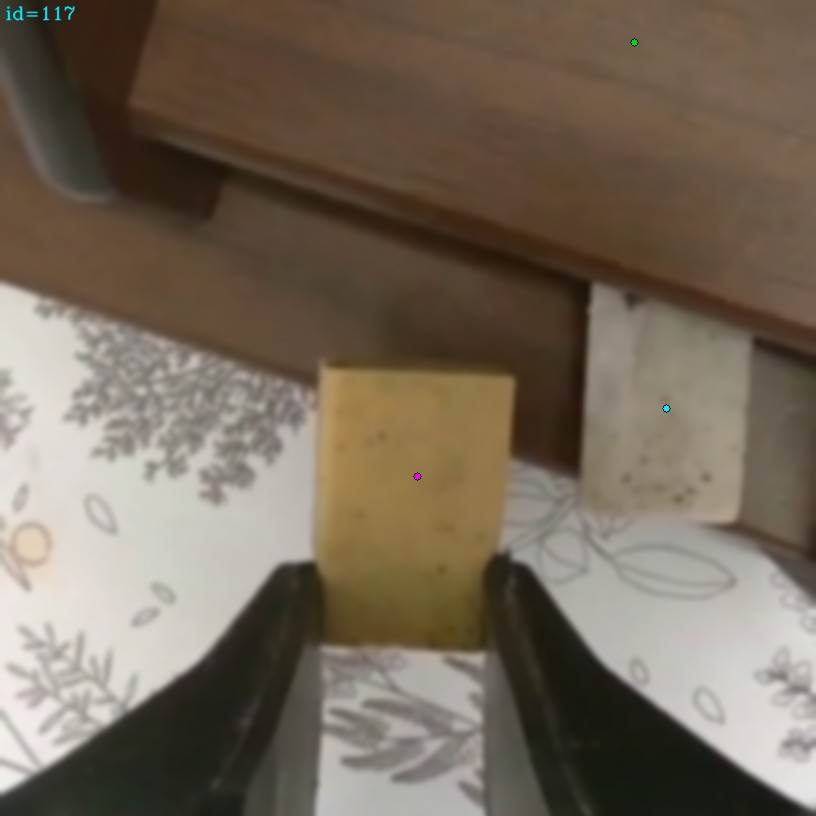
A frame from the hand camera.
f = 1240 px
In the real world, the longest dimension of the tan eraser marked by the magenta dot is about 3.2 cm.
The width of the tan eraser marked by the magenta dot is 2.1 cm.
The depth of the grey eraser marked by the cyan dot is 15.4 cm.
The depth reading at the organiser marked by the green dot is 12.4 cm.
